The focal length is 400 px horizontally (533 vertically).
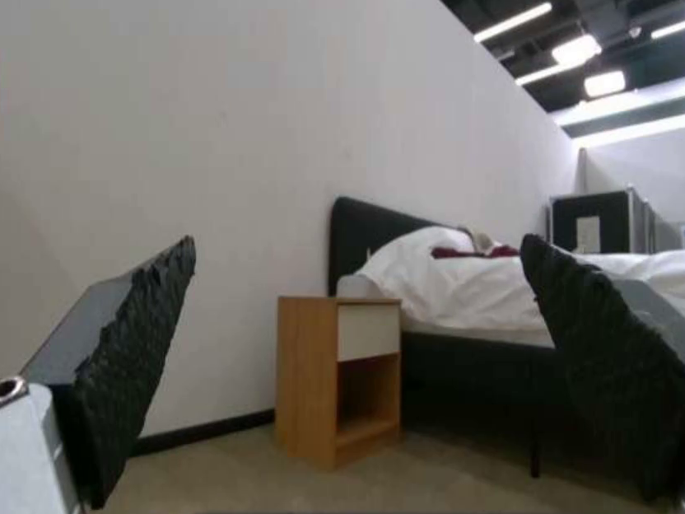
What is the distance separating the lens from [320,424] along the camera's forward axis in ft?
4.370

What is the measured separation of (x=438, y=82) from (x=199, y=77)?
66.36 inches

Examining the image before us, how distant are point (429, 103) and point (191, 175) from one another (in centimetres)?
165.8

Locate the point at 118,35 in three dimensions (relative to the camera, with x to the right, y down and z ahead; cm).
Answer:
(-75.5, -55.8, 130.3)

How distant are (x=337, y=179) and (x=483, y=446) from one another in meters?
1.109

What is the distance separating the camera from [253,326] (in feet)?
5.494

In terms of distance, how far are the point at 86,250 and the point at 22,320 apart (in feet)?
0.730

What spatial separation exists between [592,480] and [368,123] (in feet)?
5.048

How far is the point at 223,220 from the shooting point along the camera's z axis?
1572 millimetres

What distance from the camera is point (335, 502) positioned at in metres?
1.113

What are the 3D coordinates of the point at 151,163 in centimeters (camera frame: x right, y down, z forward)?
(-67.3, -24.7, 137.3)

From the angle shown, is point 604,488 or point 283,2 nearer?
point 604,488

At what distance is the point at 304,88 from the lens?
1866mm

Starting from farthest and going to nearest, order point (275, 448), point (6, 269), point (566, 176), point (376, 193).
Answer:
point (566, 176) > point (376, 193) > point (275, 448) > point (6, 269)

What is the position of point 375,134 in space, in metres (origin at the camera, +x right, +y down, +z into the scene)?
(0.176, -0.508, 2.211)

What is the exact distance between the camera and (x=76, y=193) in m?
1.207

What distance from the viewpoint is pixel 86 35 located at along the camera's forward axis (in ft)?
4.065

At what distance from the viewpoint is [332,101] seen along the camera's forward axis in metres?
1.991

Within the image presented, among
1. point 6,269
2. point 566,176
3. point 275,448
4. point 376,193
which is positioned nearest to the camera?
point 6,269

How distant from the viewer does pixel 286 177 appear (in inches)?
70.61

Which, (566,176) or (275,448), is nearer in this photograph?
(275,448)

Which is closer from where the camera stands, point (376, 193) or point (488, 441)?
point (488, 441)

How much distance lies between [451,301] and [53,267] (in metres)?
1.325
